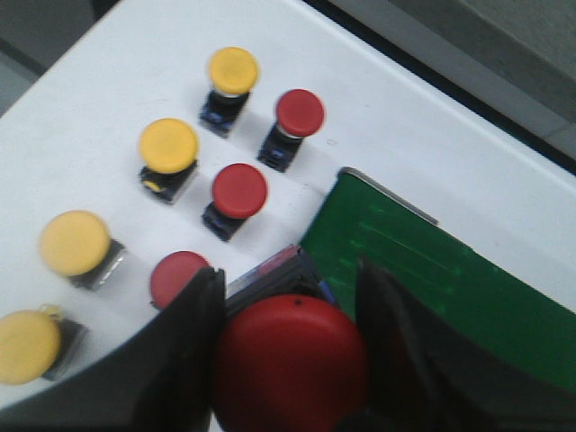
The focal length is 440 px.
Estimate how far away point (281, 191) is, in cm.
38.0
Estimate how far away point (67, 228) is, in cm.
26.3
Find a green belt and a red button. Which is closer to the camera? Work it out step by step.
Green belt: pixel (432, 280), depth ≈ 31.0 cm
Red button: pixel (292, 364), depth ≈ 10.1 cm
Depths: 10.1 < 31.0
Answer: red button
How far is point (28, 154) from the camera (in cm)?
34.4
